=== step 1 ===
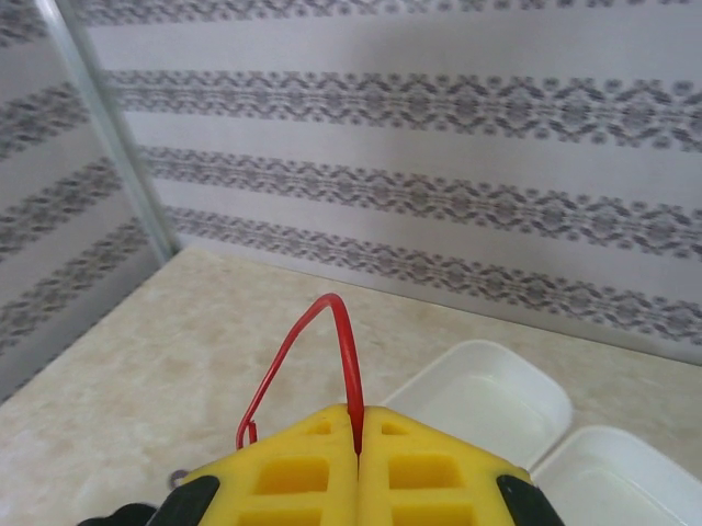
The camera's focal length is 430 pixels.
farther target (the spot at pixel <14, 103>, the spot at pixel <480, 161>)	the spot at pixel <14, 103>
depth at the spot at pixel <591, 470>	491mm
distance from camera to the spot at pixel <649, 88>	429mm
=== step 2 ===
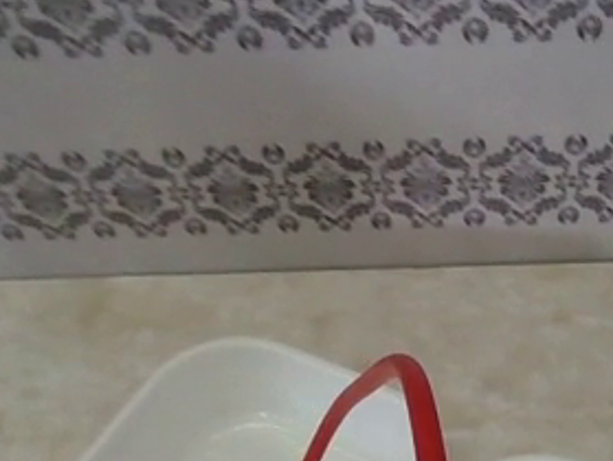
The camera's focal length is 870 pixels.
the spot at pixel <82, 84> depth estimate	507mm
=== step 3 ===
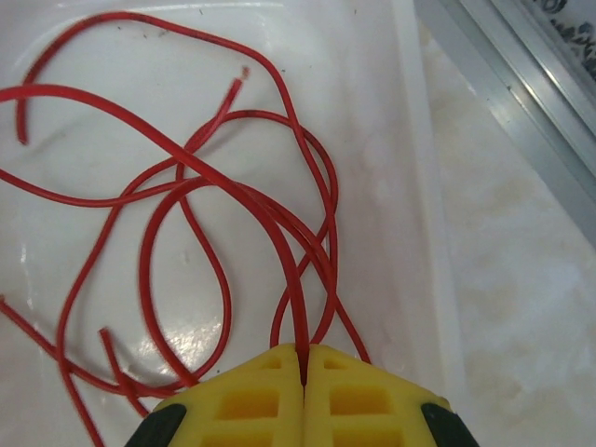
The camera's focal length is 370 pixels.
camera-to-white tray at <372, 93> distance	122mm
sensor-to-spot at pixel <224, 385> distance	71mm
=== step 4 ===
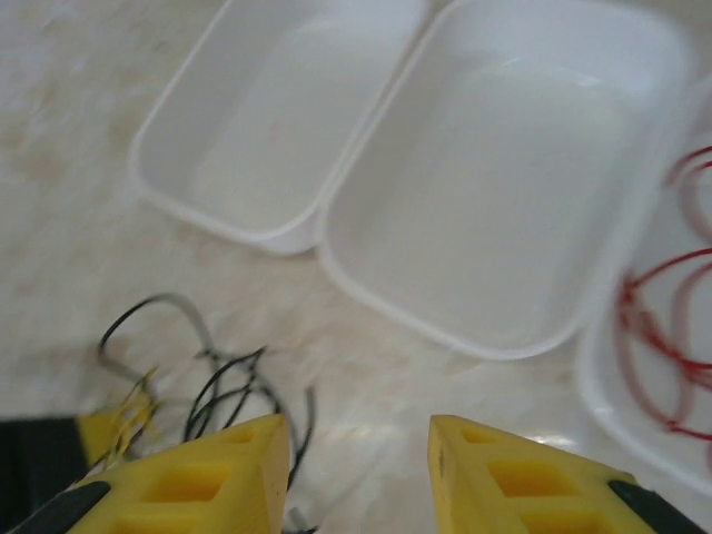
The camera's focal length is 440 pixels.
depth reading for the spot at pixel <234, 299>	338mm
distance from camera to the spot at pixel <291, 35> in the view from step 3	149mm
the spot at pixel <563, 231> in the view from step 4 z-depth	300mm
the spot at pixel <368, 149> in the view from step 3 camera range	131mm
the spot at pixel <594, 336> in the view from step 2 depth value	515mm
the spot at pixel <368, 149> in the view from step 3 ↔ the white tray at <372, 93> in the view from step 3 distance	19mm
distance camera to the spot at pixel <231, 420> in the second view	500mm
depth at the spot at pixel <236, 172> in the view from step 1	748mm
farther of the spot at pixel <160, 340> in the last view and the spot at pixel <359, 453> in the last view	the spot at pixel <160, 340> in the last view
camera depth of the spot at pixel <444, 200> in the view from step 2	538mm
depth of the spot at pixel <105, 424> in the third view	145mm
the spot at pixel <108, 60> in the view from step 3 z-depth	151mm
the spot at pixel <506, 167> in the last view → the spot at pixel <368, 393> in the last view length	192mm
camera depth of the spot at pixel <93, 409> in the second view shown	534mm
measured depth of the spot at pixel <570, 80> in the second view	469mm
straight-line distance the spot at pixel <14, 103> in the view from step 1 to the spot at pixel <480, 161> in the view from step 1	693mm
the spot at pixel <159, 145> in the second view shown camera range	531mm
